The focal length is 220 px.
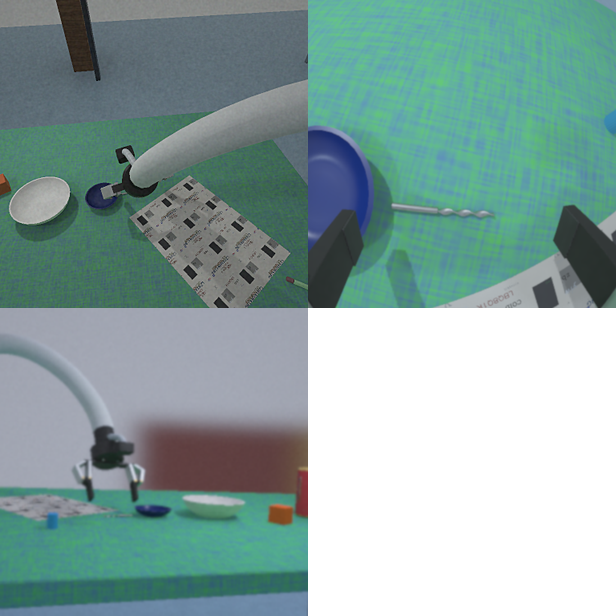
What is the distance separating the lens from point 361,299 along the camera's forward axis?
0.339 feet

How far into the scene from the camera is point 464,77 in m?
0.157

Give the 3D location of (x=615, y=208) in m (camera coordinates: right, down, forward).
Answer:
(0.129, 0.045, 0.145)

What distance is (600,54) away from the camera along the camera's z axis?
19.7 cm

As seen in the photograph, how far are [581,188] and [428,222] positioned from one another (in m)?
0.114

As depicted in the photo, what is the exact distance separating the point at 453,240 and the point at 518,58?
0.503 feet

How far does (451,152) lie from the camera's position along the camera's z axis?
0.139 m

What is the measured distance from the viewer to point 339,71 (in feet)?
0.475

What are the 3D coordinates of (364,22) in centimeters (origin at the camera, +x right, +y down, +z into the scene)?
(-9.0, -12.6, 16.3)

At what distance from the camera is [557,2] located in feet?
0.710

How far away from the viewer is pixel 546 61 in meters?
0.176

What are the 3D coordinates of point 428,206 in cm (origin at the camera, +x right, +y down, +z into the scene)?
(-2.0, 3.2, 12.7)

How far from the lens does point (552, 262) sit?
0.127m

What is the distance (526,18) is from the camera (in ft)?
0.630
